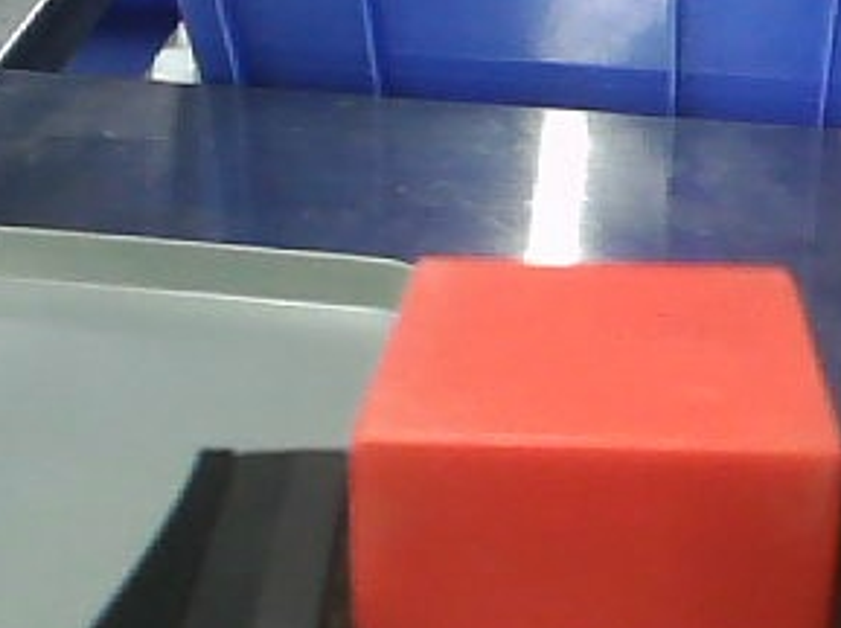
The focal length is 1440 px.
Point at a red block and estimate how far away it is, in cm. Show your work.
Position in the image: (603, 460)
Edge pixels: (352, 539), (834, 563)
Apparent span = √((834 − 352)² + (563 − 539)²) = 483 px
Real span ≈ 3.4 cm
Depth = focal length × real span ÷ apparent span = 1440 × 3.4 ÷ 483 = 10.1 cm
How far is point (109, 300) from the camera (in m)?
0.498
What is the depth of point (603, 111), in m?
0.631
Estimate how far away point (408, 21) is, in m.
0.617
